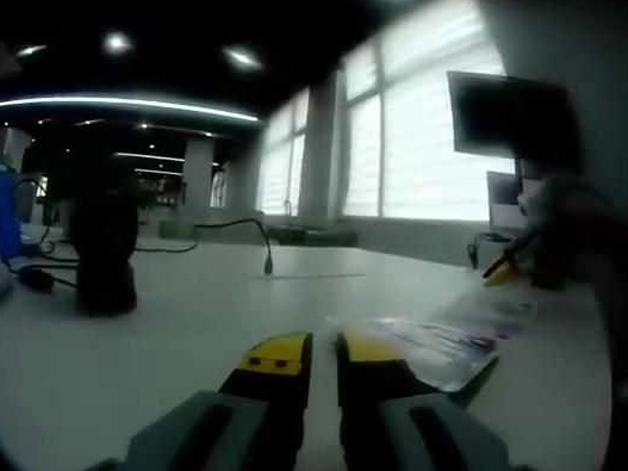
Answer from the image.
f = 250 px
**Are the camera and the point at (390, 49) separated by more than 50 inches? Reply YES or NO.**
YES

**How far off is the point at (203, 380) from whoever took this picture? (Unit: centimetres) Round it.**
17 centimetres

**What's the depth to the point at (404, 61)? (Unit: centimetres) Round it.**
166 centimetres

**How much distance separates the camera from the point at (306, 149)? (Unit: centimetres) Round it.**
296 centimetres

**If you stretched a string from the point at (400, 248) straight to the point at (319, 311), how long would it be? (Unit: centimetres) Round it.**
156 centimetres

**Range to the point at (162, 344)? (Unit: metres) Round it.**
0.20 metres

